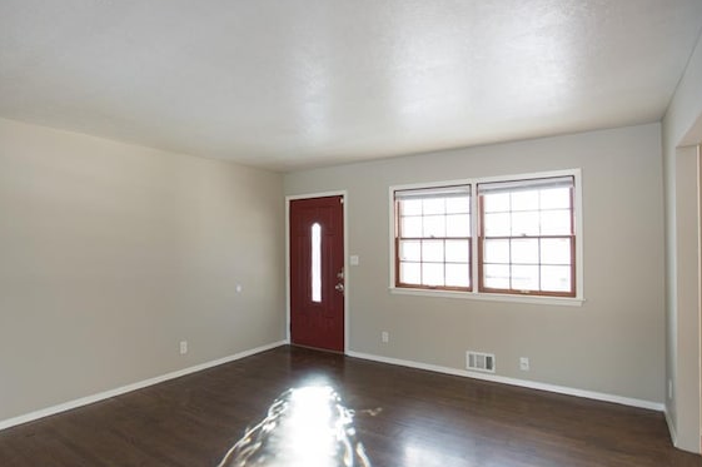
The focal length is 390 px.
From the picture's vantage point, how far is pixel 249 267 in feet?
17.8

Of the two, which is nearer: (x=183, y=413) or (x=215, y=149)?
(x=183, y=413)

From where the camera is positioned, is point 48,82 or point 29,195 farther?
point 29,195

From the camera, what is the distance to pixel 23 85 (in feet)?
8.31

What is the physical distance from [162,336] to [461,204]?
3736 mm

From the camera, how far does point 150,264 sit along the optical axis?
167 inches

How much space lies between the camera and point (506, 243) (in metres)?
4.37

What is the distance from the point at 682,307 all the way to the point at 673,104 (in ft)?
4.83

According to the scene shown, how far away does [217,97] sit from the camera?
2.80m

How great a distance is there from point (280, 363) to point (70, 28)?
4.09m

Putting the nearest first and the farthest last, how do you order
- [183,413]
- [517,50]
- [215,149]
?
[517,50], [183,413], [215,149]

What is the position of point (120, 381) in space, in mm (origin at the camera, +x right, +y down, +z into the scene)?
(-2364, 1515, 3905)

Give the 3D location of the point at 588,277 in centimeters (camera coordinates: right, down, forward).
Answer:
(229, 43, 390)

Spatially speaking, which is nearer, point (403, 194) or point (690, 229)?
point (690, 229)

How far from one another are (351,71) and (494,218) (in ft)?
8.87

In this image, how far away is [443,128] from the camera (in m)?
3.73

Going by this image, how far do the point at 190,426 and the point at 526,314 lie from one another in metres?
3.40

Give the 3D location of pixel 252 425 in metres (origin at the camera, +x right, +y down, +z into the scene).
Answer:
(-0.83, 1.60, 3.22)

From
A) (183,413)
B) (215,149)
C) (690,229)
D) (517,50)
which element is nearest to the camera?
(517,50)

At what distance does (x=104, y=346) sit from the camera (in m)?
3.80

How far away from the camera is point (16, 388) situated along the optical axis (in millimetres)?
3189

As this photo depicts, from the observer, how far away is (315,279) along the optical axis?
5730 mm

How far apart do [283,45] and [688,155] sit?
2.88 meters
